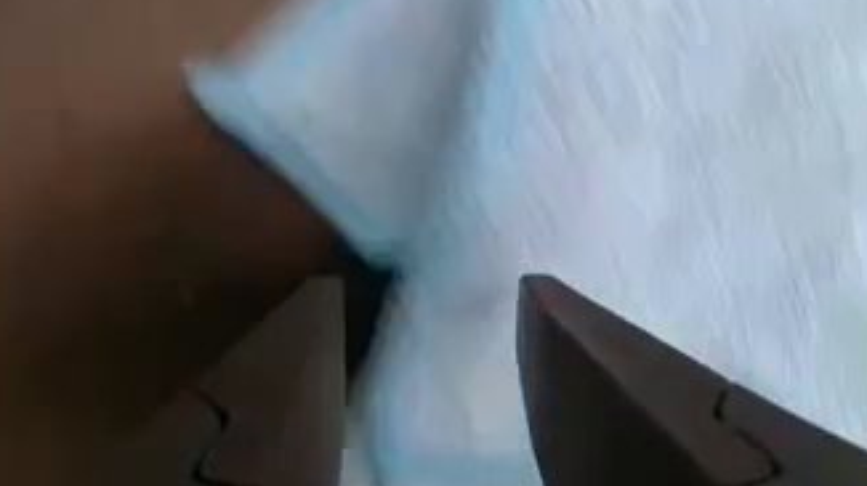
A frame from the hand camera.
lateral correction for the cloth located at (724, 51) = 50 millimeters right
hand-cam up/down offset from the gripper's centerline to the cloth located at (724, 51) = 26 millimeters up
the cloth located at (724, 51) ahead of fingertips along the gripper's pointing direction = 42 millimeters
